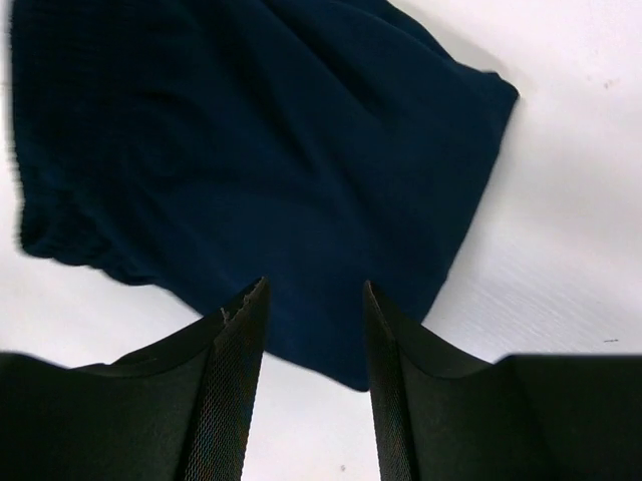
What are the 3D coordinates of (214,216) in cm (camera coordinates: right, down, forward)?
(-6.0, -1.1, 20.5)

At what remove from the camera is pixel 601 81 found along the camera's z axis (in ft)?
0.64

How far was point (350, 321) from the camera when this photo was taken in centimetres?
20.5

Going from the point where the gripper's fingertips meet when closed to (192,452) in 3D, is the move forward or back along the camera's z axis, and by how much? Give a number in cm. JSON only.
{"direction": "back", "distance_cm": 7.9}

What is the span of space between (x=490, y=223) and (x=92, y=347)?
1.028 feet

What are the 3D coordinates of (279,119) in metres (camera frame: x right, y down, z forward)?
(-0.025, -0.057, 0.190)

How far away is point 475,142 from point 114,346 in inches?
11.84

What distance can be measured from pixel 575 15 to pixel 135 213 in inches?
9.80

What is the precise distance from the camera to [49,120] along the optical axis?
0.20 meters

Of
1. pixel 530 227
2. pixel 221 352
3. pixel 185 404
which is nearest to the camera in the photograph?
pixel 185 404

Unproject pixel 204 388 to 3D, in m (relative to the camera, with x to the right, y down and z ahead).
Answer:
(-0.024, 0.029, 0.076)

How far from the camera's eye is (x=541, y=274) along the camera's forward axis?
22.2cm

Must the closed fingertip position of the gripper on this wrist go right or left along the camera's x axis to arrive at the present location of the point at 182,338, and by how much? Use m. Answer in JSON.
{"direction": "left", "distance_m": 0.028}

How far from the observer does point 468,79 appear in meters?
0.20

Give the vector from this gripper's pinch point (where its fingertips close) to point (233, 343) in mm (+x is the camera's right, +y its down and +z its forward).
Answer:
(-18, 7, -52)

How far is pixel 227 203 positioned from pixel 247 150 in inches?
1.15

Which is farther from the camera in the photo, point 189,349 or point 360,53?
point 360,53

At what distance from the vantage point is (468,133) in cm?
19.8

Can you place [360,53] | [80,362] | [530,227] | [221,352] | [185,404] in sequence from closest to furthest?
[185,404]
[221,352]
[360,53]
[530,227]
[80,362]

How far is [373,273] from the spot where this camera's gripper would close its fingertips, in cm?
6.0

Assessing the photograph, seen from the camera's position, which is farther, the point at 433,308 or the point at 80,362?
the point at 80,362

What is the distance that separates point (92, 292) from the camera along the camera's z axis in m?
0.30

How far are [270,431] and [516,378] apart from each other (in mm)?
296

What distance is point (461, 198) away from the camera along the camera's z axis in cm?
21.0

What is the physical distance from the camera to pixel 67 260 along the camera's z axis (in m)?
0.24

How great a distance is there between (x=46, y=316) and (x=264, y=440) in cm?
20.6

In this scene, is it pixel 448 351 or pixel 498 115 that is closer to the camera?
pixel 448 351
